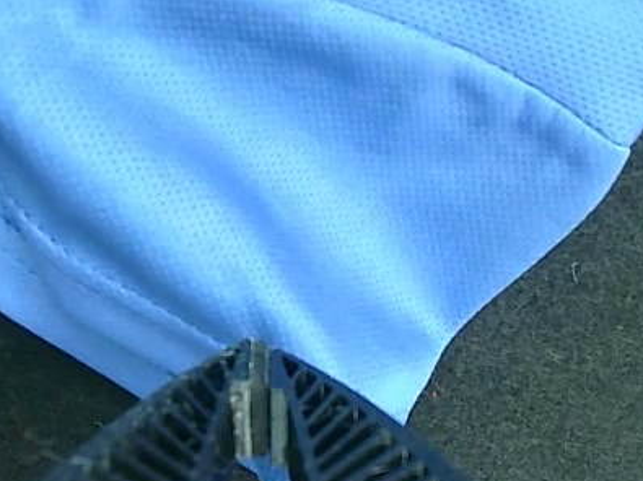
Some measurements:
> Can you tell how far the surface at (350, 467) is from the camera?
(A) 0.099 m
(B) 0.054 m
(A) 0.099 m
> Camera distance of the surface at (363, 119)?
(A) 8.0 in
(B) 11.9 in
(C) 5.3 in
(C) 5.3 in
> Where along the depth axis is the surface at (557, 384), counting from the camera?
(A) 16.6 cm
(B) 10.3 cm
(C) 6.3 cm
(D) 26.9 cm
(A) 16.6 cm
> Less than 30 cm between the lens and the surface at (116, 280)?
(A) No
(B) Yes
(B) Yes
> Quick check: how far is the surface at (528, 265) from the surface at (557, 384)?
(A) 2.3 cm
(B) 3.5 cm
(B) 3.5 cm
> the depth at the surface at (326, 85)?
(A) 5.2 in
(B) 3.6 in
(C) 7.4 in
(A) 5.2 in
